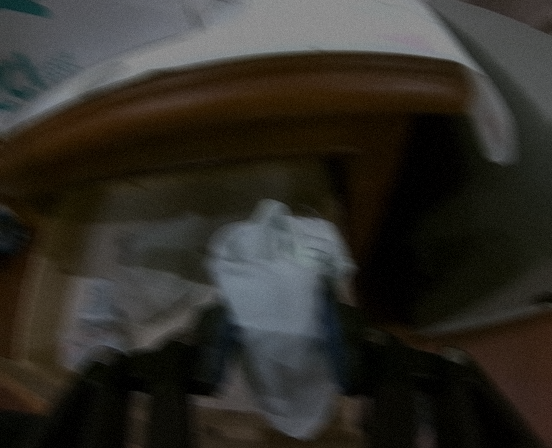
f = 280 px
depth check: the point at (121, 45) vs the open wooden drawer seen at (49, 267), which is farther the open wooden drawer seen at (49, 267)
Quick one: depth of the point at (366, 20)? 98 mm
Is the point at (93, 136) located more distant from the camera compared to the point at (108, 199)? no
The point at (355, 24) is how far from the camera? 95 mm
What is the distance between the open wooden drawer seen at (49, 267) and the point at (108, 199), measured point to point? 138 mm
